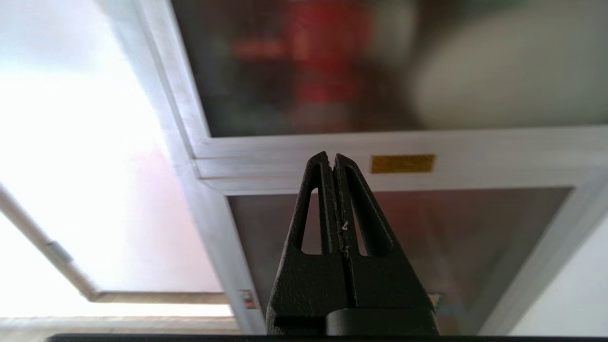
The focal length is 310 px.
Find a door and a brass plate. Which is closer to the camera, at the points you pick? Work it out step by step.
Door: at (332, 71), depth ≈ 37.2 cm
Brass plate: at (403, 163), depth ≈ 45.5 cm
Comparison: 37.2 < 45.5
Closer to the camera: door
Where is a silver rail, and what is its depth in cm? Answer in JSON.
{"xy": [498, 161], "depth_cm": 44.6}
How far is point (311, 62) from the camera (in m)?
0.366
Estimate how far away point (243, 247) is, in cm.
59.9
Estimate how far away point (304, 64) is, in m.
0.368
